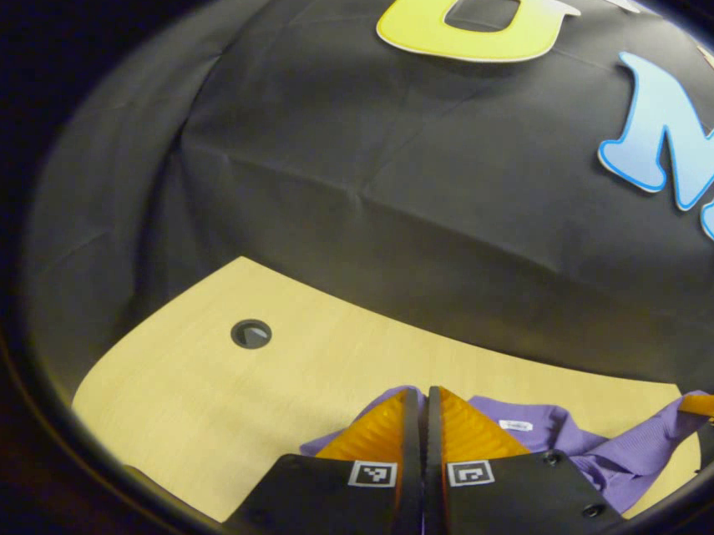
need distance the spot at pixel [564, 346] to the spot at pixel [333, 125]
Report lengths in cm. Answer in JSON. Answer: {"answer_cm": 55.9}
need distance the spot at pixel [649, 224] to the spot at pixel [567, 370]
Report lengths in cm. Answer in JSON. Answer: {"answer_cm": 33.0}
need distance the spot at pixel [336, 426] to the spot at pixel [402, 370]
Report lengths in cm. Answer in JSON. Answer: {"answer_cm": 12.8}
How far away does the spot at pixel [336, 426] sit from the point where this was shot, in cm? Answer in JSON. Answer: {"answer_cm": 23.8}
